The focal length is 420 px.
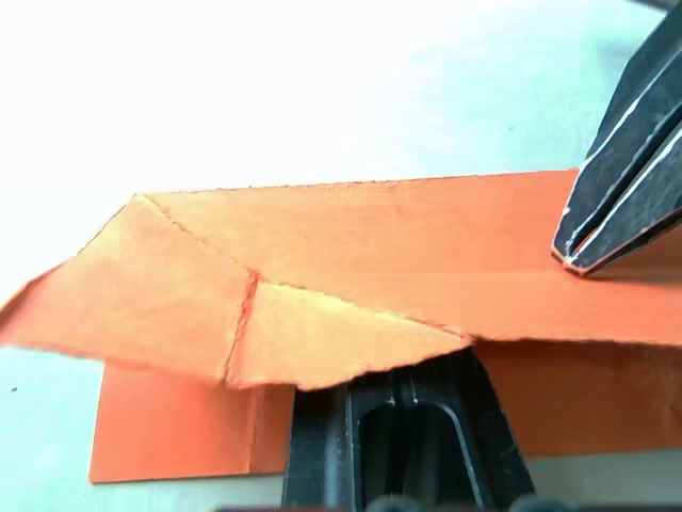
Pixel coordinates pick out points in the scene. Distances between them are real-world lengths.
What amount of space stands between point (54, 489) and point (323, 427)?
0.07 metres

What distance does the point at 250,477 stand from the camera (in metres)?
0.08

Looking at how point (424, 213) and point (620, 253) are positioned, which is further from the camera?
point (424, 213)

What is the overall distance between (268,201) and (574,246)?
2.64 inches

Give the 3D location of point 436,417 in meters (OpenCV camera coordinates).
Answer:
(0.014, 0.024, 0.061)

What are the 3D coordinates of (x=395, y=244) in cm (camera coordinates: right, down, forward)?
(1.2, -0.2, 9.2)

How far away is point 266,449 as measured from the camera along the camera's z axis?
0.08 metres

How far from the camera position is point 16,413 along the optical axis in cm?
9.6

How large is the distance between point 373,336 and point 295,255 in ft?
0.09

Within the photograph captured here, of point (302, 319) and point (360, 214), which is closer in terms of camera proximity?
point (302, 319)

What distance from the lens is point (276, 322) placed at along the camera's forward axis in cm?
7.2

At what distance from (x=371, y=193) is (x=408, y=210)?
0.01 m

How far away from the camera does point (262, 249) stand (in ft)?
0.28

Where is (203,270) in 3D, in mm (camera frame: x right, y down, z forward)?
(-26, 3, 79)

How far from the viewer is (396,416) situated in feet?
0.20

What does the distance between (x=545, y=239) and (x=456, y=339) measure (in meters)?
0.04

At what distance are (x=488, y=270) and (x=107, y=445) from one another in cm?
9.1

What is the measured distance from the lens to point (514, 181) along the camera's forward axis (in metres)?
0.11

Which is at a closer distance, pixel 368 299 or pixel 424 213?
pixel 368 299

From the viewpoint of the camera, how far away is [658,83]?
0.07m

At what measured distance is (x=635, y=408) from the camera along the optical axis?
0.302ft
